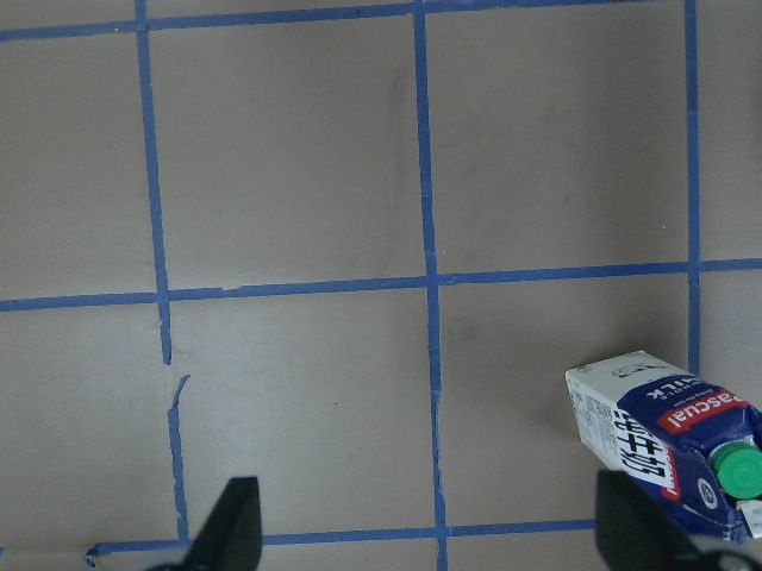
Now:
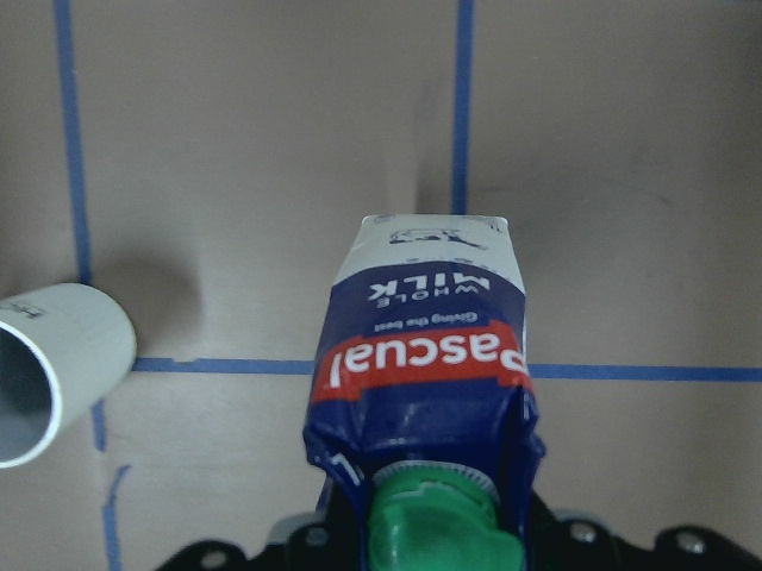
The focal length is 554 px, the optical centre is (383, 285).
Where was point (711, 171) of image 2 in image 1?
[601, 122]
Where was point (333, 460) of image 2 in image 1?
moved
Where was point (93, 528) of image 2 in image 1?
[161, 429]
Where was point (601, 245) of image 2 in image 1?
[529, 180]
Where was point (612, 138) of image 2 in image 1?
[528, 103]
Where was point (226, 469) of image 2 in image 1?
[263, 372]
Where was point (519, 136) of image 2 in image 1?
[462, 106]
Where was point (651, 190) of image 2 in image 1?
[560, 138]
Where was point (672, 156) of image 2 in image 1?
[572, 113]
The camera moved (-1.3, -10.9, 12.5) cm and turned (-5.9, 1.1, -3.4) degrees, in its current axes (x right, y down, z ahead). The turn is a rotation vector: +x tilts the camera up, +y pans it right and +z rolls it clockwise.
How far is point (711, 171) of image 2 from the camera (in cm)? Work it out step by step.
Match in image 1: (601, 122)
Lens distortion: small
With the camera's turn undone = (601, 122) rotated by (5.9, -1.1, 3.4) degrees = (607, 73)
Disparity in x = 607 - 711 = -104 px
Pixels from centre = 607 - 383 = 224 px
Depth = (focal length × move right - pixels from centre × move ahead) / disparity = (554 × (-1.3) - 224 × 12.5) / (-104) = (-720.2 - 2800) / (-104) = -3520.2 / (-104) = 33.8 cm
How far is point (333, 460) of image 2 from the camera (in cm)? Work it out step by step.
Match in image 1: it moved, so can't triangulate
Estimated depth ≈ 12.3 cm
